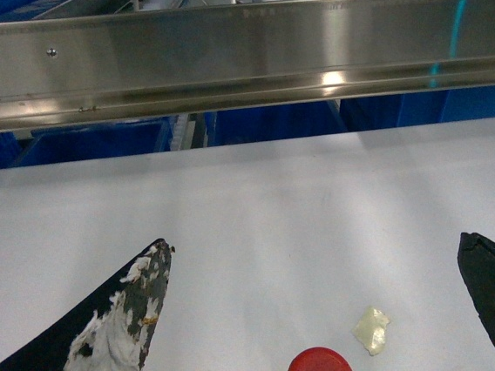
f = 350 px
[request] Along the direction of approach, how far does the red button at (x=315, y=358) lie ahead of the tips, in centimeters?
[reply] roughly 4.0 cm
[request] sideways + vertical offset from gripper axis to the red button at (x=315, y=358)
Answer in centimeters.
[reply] right 0.7 cm, down 11.9 cm
